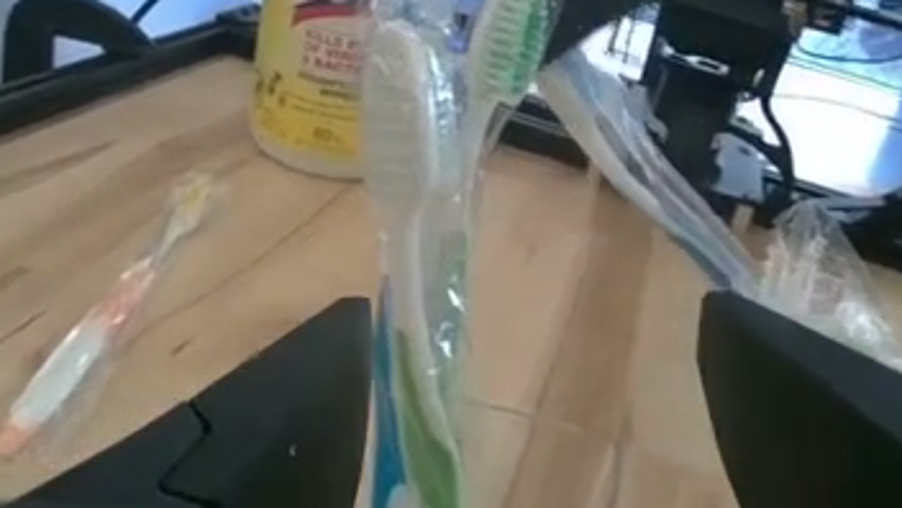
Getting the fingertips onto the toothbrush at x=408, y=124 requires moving 21mm left, 14mm up and 41mm forward.
